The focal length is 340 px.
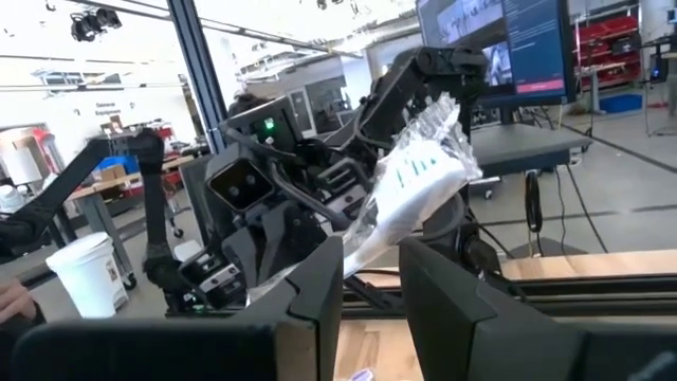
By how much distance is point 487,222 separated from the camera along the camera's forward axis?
113.55 inches

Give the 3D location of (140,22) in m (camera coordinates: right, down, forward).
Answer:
(-2.355, -2.005, 4.029)

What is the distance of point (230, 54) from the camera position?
4.698 meters

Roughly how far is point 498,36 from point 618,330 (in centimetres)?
99.9

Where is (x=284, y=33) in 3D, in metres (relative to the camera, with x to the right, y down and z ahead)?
(-0.760, -2.204, 4.750)

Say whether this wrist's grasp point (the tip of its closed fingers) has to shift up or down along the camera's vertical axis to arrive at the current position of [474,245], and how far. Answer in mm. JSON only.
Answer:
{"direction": "down", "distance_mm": 62}

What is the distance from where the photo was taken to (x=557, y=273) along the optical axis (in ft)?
1.942

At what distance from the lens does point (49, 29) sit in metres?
3.646

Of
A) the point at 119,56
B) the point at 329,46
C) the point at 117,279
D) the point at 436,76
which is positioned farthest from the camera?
the point at 329,46

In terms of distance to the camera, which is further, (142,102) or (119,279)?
(142,102)

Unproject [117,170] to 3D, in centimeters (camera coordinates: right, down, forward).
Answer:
(-203.9, -19.3, 314.2)

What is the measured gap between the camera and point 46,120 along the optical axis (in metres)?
3.855

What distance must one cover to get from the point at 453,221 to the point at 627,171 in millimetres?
3699

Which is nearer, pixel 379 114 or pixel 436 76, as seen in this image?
pixel 379 114

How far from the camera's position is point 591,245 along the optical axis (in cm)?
222.8

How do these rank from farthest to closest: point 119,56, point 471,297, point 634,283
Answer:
1. point 119,56
2. point 634,283
3. point 471,297

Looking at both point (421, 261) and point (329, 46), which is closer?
point (421, 261)

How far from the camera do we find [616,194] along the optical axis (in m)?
2.822

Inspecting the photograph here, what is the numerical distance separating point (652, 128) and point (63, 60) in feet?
23.235

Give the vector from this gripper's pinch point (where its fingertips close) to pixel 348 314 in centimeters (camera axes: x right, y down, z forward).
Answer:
(0.8, 20.6, 51.7)

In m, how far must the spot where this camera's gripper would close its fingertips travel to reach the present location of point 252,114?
0.242

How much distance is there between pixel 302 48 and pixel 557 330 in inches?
206.56

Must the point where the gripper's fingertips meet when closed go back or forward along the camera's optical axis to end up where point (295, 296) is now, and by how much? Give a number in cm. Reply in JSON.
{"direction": "back", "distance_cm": 4.3}

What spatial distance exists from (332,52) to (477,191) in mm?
2879

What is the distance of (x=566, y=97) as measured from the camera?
2.326ft

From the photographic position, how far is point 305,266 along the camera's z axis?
0.083 meters

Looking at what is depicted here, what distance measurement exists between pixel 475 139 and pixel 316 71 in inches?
161.68
